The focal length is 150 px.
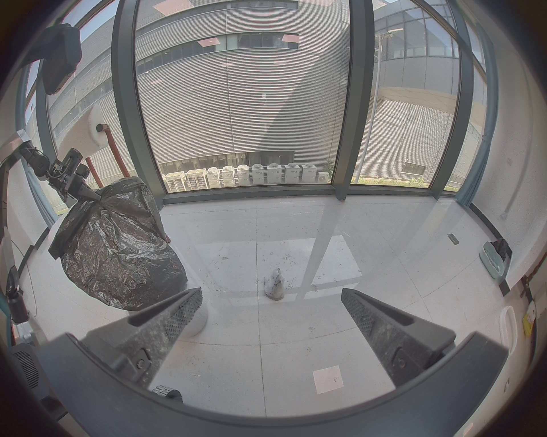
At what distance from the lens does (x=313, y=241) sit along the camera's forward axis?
80.3 centimetres

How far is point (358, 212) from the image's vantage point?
3.265ft

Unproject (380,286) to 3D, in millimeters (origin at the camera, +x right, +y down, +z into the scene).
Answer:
(515, 324, 570)

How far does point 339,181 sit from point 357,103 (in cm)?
57.0

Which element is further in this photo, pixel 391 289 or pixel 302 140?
pixel 302 140

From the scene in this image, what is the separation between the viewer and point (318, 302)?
55.0 centimetres

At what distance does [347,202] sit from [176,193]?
1.401 m

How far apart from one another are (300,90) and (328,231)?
0.915 metres

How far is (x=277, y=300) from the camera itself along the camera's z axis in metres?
0.566

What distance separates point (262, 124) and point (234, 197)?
1.831 ft

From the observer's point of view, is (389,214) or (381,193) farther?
(381,193)

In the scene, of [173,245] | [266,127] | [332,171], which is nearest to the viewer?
[173,245]

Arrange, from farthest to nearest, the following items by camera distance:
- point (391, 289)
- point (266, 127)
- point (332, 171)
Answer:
1. point (332, 171)
2. point (266, 127)
3. point (391, 289)

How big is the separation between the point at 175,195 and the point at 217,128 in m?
0.629

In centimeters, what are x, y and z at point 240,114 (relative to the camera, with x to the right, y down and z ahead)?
(-21.0, -67.4, 81.6)

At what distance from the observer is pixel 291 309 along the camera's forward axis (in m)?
0.535

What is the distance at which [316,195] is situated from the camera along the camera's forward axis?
1151mm

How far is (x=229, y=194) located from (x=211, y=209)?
0.180 meters

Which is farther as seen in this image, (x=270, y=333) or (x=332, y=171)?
(x=332, y=171)

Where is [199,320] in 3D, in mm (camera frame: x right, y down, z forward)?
(-283, 389, 464)

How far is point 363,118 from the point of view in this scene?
720mm

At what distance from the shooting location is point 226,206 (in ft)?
3.409

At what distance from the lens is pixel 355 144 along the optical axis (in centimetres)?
83.3
